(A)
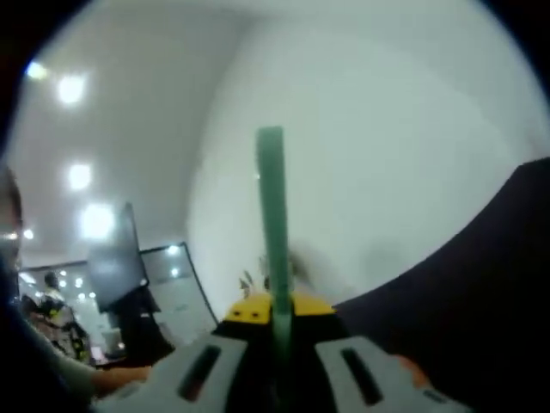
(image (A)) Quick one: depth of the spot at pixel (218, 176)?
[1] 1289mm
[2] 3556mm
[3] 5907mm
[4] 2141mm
1
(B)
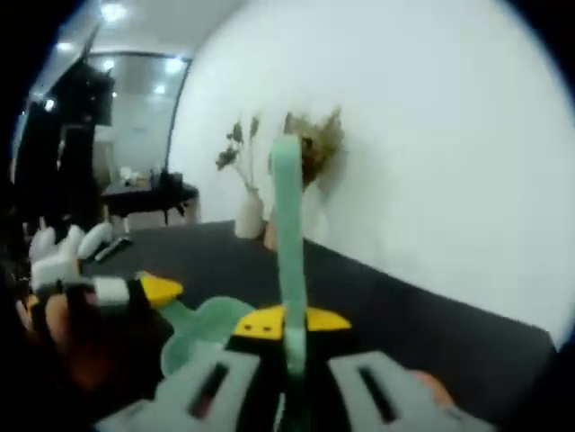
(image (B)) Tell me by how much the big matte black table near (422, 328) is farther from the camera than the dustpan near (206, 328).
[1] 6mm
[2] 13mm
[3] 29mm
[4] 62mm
4
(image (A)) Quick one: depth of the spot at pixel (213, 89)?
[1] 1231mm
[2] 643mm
1
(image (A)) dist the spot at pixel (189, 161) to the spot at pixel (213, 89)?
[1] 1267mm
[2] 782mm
2
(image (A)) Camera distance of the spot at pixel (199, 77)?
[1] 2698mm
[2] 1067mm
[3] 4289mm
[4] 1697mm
2
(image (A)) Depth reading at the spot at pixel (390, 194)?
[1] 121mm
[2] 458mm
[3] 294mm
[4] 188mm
2
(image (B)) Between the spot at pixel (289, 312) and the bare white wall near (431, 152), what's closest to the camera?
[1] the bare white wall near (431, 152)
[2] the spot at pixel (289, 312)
2
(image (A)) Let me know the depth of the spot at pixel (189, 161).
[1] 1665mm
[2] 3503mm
1
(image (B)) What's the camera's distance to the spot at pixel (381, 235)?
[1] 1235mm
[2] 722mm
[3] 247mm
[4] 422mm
4
